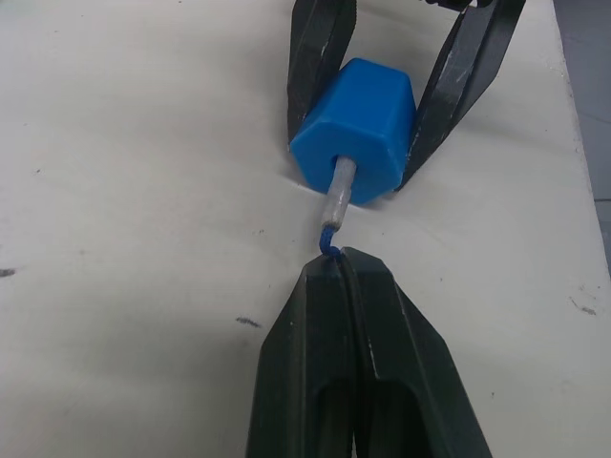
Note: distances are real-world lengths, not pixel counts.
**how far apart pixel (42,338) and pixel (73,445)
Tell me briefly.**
Approximately 1 inch.

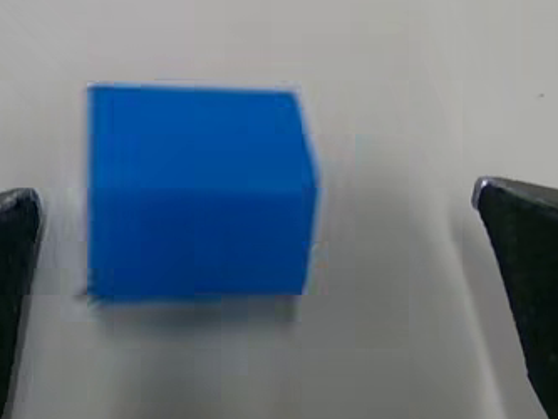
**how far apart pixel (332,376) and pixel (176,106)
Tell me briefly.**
Approximately 2 inches.

